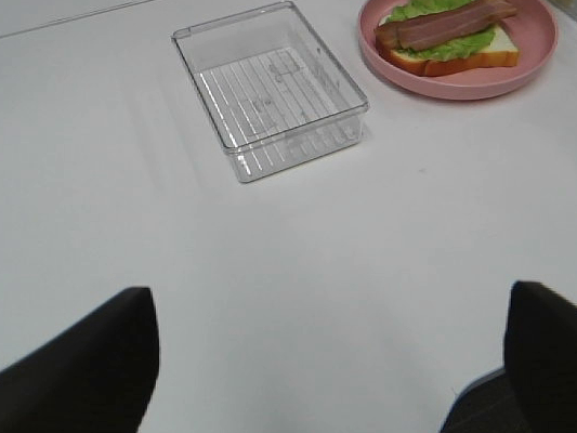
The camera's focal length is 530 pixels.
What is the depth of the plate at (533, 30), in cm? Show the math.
Real span ≈ 20.3 cm
Opposite edges: (359, 35), (556, 35)
Span in the image = 556 − 359 = 197 px
Depth = focal length × real span / span in the image = 530 × 20.3 / 197 = 54.6 cm
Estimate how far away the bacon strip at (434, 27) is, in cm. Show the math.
Real span ≈ 14.9 cm
Opposite edges: (381, 42), (513, 6)
Span in the image = √((513 − 381)² + (42 − 6)²) = 137 px
Depth = focal length × real span / span in the image = 530 × 14.9 / 137 = 57.6 cm
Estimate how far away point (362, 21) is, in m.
0.59
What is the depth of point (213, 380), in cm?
36.0
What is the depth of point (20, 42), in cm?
62.4
